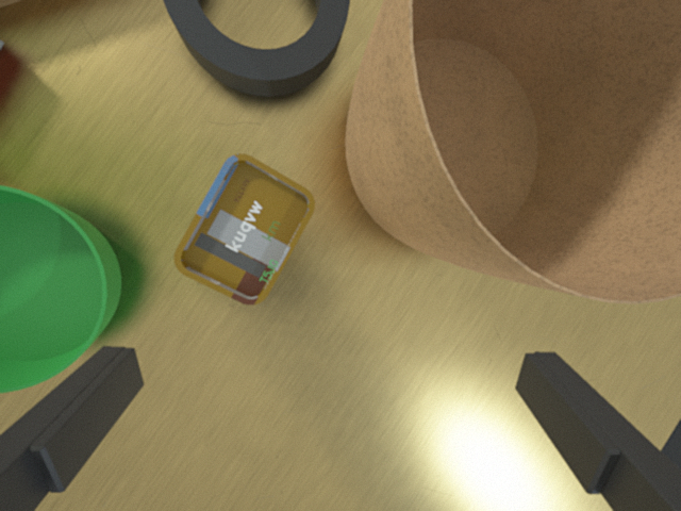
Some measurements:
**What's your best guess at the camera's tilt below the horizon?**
78 degrees

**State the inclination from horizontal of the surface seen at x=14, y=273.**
0 degrees

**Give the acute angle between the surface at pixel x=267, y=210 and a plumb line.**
90 degrees

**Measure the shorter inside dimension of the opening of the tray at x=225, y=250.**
6 centimeters

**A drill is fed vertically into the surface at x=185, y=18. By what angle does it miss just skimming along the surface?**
90 degrees

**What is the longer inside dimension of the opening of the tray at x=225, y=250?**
8 centimeters

